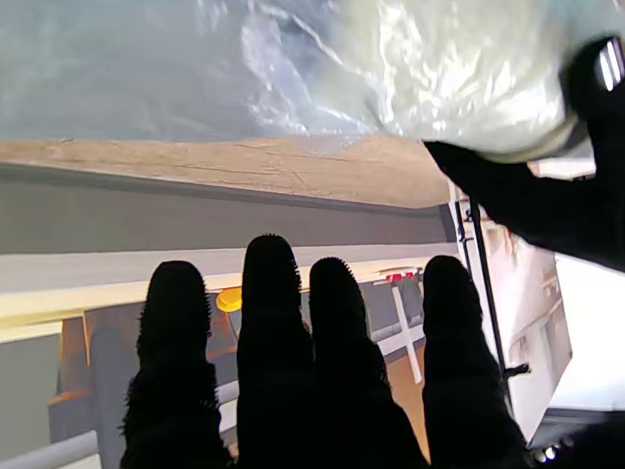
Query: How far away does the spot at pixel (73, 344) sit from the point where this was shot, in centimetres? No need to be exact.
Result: 38
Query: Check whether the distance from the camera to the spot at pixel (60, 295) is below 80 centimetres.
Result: yes
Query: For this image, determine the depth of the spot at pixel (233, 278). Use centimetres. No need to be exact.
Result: 52
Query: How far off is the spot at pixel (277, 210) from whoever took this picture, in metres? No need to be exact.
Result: 0.62
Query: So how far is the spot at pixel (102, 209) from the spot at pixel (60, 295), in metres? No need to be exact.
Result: 0.09
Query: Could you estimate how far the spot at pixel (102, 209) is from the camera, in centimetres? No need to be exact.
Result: 43
